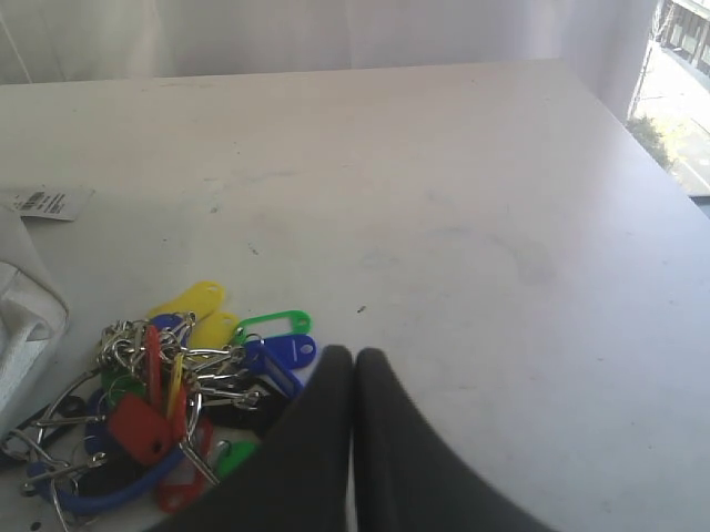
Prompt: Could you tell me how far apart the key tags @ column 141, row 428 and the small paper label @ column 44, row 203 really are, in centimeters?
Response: 28.4 centimeters

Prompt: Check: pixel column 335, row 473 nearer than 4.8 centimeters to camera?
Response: no

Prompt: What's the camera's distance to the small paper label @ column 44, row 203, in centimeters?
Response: I'd estimate 47.0 centimeters.

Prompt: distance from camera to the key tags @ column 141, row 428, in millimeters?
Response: About 270 millimeters.

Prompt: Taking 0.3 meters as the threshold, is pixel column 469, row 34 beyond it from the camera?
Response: yes

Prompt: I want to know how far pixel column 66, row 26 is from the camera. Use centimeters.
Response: Its depth is about 74.1 centimeters.

